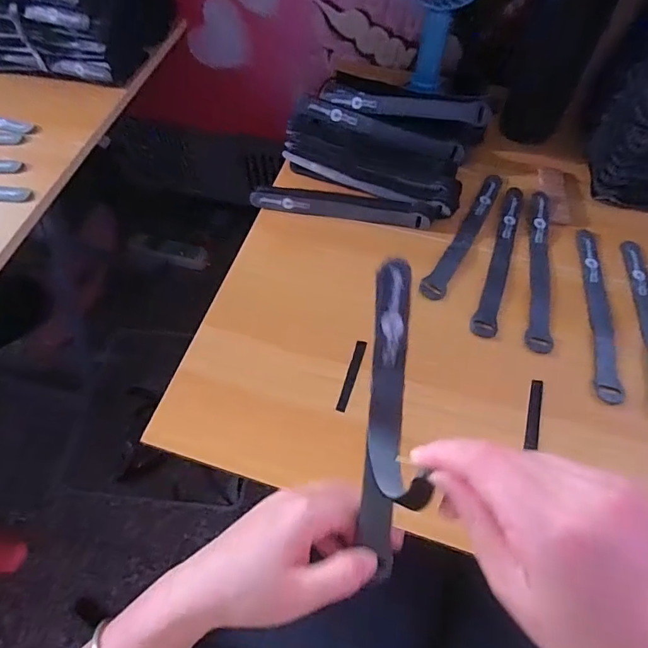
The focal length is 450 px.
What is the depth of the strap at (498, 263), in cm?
48.2
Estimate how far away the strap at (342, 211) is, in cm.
50.2
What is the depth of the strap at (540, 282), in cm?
47.3
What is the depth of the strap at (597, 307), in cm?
44.5
